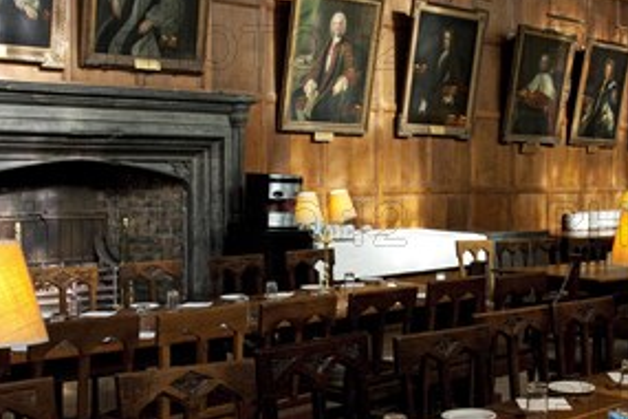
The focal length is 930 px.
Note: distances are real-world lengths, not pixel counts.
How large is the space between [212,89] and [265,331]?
4475 mm

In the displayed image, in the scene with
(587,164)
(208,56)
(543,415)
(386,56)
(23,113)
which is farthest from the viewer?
(587,164)

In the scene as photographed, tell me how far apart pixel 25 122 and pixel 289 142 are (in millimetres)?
2810

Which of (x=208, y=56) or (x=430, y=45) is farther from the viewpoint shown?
(x=430, y=45)

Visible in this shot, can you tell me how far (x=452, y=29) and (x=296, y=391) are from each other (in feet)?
22.0

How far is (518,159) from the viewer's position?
11.4m

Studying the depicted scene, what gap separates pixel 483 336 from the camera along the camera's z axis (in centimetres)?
369

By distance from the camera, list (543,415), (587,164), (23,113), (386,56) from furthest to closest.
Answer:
(587,164)
(386,56)
(23,113)
(543,415)

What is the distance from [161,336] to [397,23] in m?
6.86

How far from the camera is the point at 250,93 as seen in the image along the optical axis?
8579 millimetres

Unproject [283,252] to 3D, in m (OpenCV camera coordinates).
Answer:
(-0.26, 0.37, 7.94)

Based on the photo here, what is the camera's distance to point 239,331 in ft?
13.1

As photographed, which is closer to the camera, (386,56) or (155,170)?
(155,170)

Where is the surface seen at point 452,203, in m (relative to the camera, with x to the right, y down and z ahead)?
(1.57, -0.06, 10.53)

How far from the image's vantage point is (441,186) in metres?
10.4

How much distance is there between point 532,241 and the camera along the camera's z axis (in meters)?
10.8

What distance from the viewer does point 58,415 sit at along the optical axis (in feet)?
13.1

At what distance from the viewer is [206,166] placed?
8.08 meters

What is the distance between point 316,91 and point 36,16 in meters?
2.84

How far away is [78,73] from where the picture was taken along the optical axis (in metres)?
7.56

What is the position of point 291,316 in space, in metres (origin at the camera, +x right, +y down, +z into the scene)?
(-0.10, 0.50, 4.32)

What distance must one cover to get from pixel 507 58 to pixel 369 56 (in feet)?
8.04

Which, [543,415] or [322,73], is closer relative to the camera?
[543,415]
